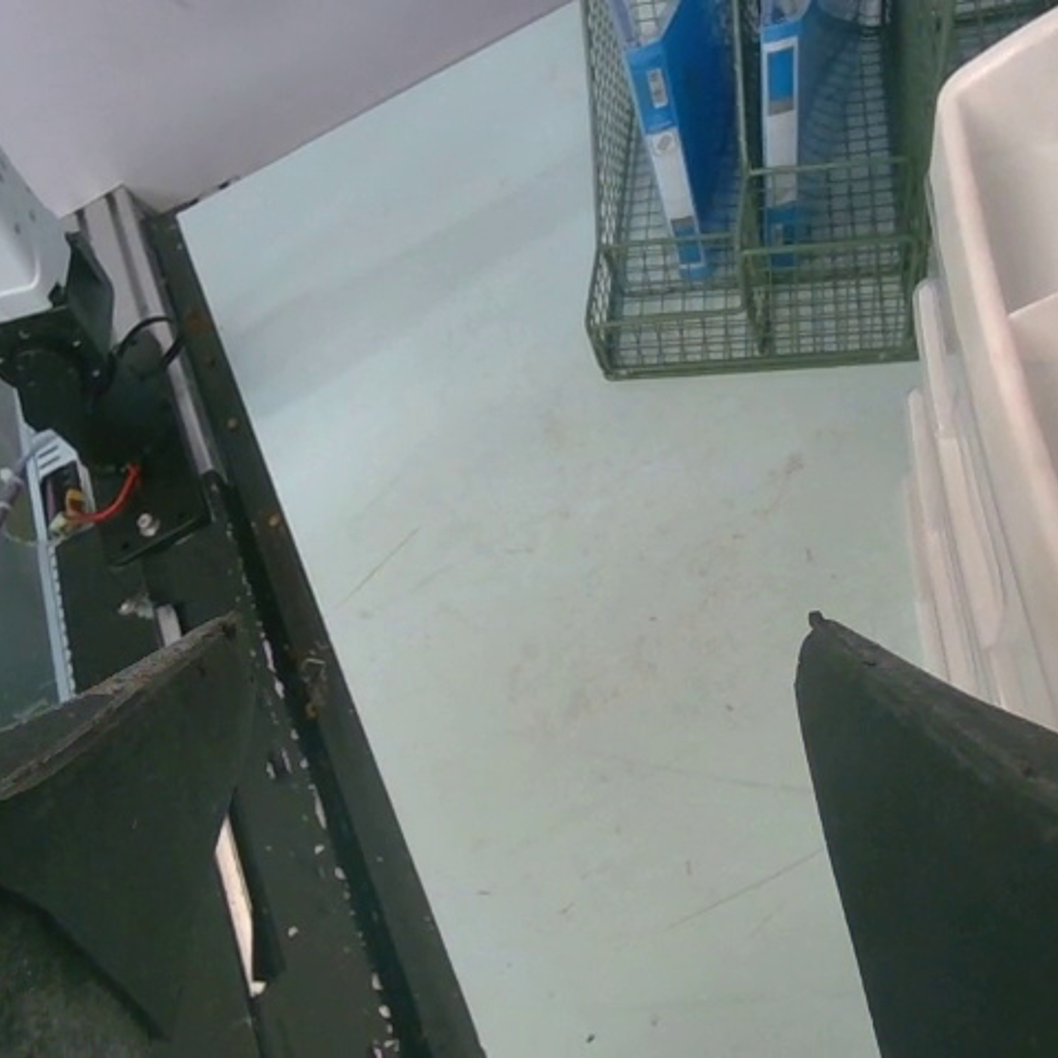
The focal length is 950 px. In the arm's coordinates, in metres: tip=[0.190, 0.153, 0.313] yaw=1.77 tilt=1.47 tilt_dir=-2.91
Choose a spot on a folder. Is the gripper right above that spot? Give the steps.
Folder: pixel (664, 42)
Going straight down, the gripper lands at: (714, 949)
Error right in the image ≈ 0.031 m, after correcting for the viewing angle (in raw pixels, the point is left of the landing spot)
Error up in the image ≈ 0.378 m
Image right, in the arm's axes = (cos(yaw), sin(yaw)) = (cos(1.77), sin(1.77)) = (-0.198, 0.980)
Image up, in the arm's axes = (-sin(yaw), cos(yaw)) = (-0.980, -0.198)
Move = error right · image right + error up · image up = 0.031 · (-0.198, 0.980) + 0.378 · (-0.980, -0.198) = (-0.377, -0.044) m
New position = tip + move = (0.190, 0.153) + (-0.377, -0.044) = (-0.187, 0.109) m
Distance to move = √((-0.377)² + (-0.044)²) = 0.380 m
Lined up (within 0.02 m)? 0.380 ≥ 0.02, so no
